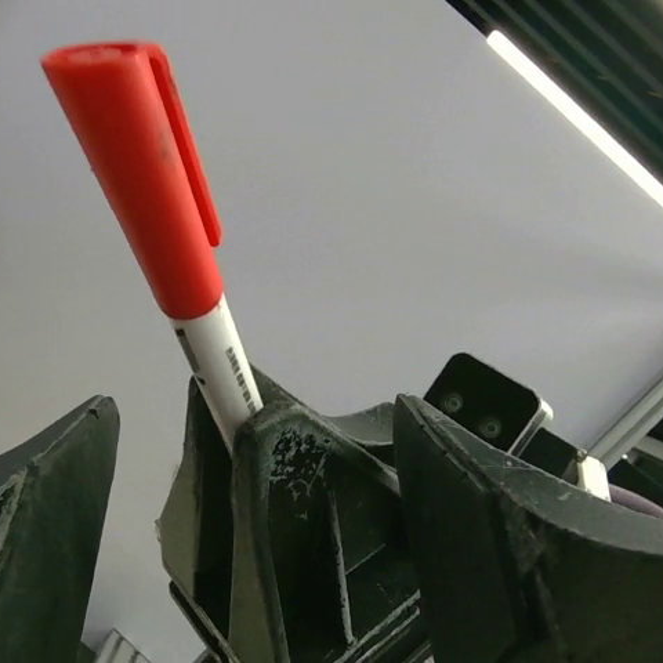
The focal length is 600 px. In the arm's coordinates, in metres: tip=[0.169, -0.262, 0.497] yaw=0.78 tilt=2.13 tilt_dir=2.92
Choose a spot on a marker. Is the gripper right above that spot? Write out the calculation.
Marker: at (112, 83)
Where the gripper would land: (172, 501)
Error right in the picture ≈ -0.048 m
Error up in the picture ≈ -0.077 m, ignoring height (the point only appears above the landing spot because of the viewpoint)
Picture right, in the arm's axes = (cos(yaw), sin(yaw)) = (cos(0.78), sin(0.78)) = (0.711, 0.703)
Picture up, in the arm's axes = (-sin(yaw), cos(yaw)) = (-0.703, 0.711)
Move = error right * picture right + error up * picture up = -0.048 * (0.711, 0.703) + (-0.077) * (-0.703, 0.711) = (0.020, -0.088) m
New position = tip + move = (0.169, -0.262) + (0.020, -0.088) = (0.189, -0.350) m
Distance to move = sqrt(0.020^2 + (-0.088)^2) = 0.090 m
Lined up (within 0.02 m)? 0.090 >= 0.02, so no
